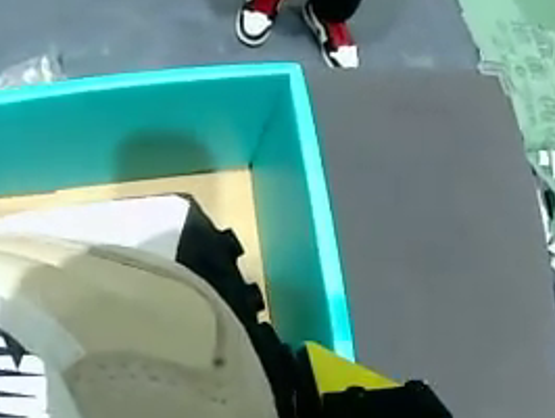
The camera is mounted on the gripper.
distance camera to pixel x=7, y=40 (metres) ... 1.071
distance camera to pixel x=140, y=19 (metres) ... 1.167
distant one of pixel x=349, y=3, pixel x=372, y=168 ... pixel x=349, y=3
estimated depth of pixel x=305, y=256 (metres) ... 0.206
